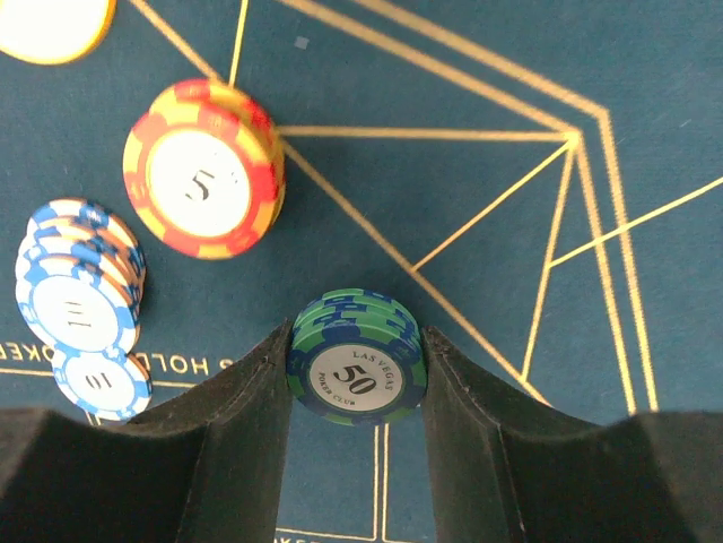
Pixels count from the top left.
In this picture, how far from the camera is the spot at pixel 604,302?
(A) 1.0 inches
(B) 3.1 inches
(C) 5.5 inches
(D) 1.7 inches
C

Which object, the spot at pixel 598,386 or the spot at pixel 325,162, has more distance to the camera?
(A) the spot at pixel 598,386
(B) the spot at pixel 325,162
A

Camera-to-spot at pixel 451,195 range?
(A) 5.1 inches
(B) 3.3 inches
A

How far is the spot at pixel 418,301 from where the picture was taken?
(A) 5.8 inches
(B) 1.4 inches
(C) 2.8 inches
A

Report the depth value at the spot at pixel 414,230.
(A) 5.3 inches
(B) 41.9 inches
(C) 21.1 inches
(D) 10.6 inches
A

